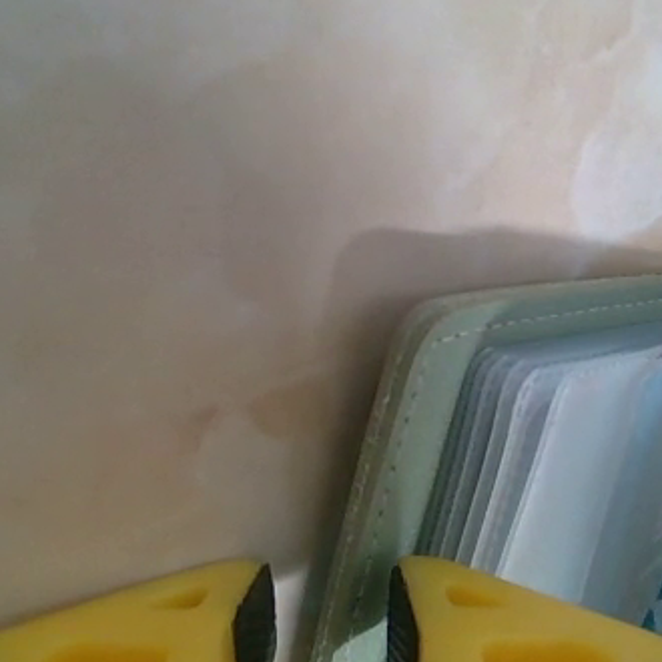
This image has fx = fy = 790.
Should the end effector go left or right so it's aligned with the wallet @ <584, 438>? In the photo, the wallet @ <584, 438> is found to the right of the gripper.
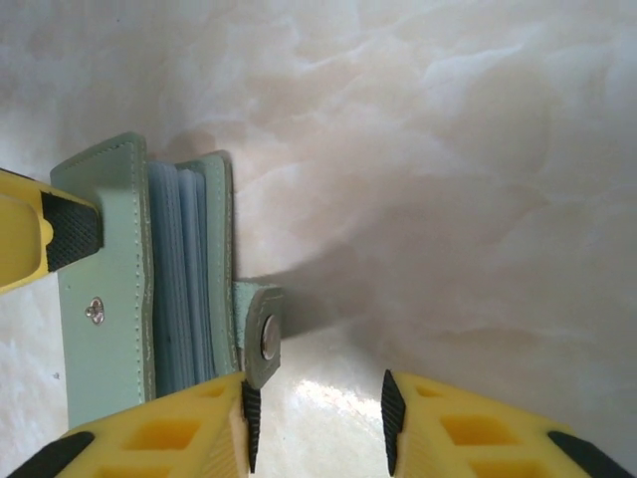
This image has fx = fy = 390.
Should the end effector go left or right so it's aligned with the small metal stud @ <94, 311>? In the photo, the small metal stud @ <94, 311> is found to the left of the gripper.
